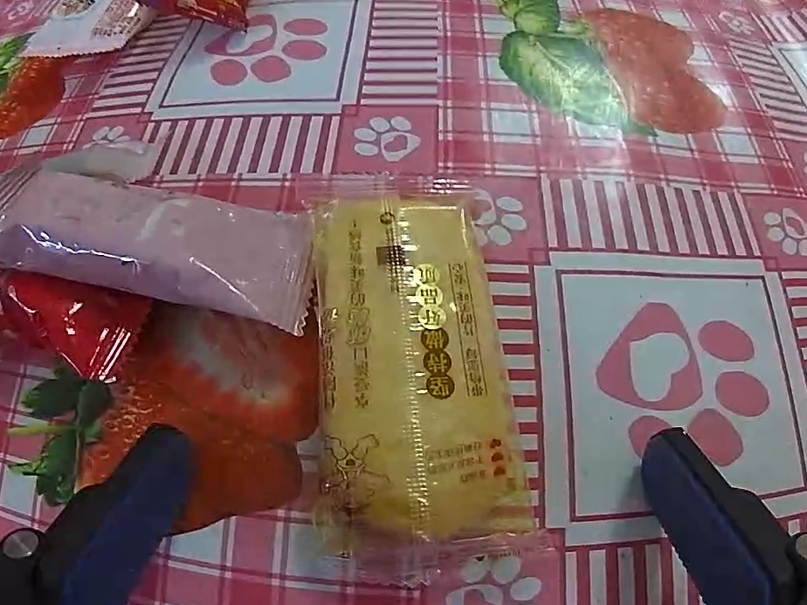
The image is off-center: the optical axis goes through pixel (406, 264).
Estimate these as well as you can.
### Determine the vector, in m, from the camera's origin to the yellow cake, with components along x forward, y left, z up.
(0.107, -0.001, -0.019)

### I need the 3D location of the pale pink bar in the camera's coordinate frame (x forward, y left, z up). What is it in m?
(0.113, 0.061, 0.007)

